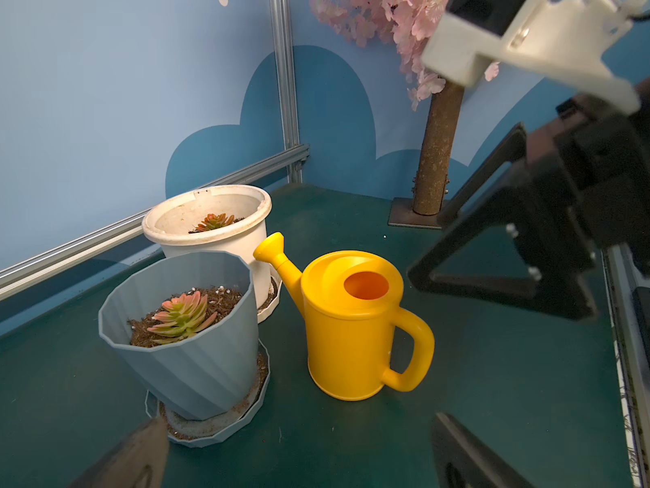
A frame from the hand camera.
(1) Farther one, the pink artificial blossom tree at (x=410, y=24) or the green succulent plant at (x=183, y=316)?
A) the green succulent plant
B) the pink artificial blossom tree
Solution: B
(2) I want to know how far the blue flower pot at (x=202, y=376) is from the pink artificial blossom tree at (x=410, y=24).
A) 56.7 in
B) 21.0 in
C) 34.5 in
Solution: B
